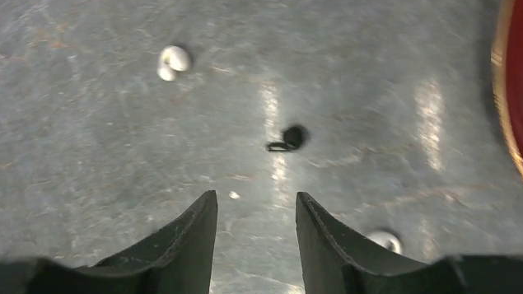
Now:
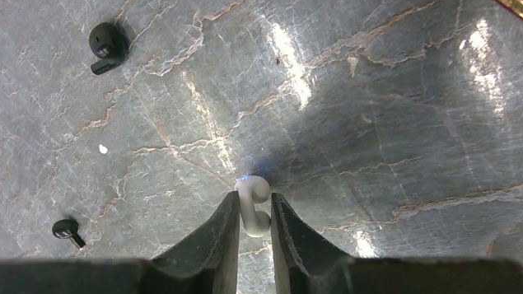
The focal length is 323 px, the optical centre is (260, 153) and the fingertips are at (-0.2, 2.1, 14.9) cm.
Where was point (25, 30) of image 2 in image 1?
[215, 104]
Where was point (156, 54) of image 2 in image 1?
[320, 154]
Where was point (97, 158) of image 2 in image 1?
[224, 199]
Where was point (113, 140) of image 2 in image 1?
[249, 192]
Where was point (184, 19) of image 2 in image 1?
[353, 144]
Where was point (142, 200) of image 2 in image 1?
[249, 238]
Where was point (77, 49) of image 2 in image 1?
[254, 129]
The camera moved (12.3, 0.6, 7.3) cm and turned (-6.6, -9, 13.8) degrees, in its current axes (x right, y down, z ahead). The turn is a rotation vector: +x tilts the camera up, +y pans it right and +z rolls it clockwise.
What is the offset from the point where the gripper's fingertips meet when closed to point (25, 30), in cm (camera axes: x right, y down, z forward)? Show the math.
Same point in image 1: (215, 104)
Lens distortion: small
With the camera's turn undone = (215, 104) rotated by (6.6, 9, -13.8) degrees = (250, 73)
Shift in x = 250 - 25 = 225 px
Pixels from centre = 250 - 260 = -10 px
Depth = (focal length * move right - pixels from centre * move ahead) / shift = (323 * 12.3 - (-10) * 7.3) / 225 = (3972.9 - (-73)) / 225 = 4045.9 / 225 = 18.0 cm
Right of the camera: about -13.3 cm
Down from the camera: about -7.0 cm
Offset = (right, down, depth) - fingertips = (-13.3, -7.0, 18.0) - (-0.2, 2.1, 14.9) = (-13.1, -9.1, 3.1) cm
Between the fingers? no
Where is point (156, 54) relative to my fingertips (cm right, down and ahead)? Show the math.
Same point in image 1: (320, 154)
Lens distortion: small
With the camera's turn undone = (320, 154) rotated by (6.6, 9, -13.8) degrees = (369, 95)
Shift in x = 369 - 156 = 213 px
Pixels from centre = 369 - 260 = 109 px
Depth = (focal length * move right - pixels from centre * move ahead) / shift = (323 * 12.3 - 109 * 7.3) / 213 = (3972.9 - 795.7) / 213 = 3177.2 / 213 = 14.9 cm
Right of the camera = (x - centre x) * depth / focal length = (156 - 260) * 14.9 / 323 = -4.8 cm
Down from the camera = (y - centre y) * depth / focal length = (54 - 153) * 14.9 / 323 = -4.6 cm
Offset = (right, down, depth) - fingertips = (-4.8, -4.6, 14.9) - (-0.2, 2.1, 14.9) = (-4.6, -6.7, 0.0) cm
Between the fingers? no
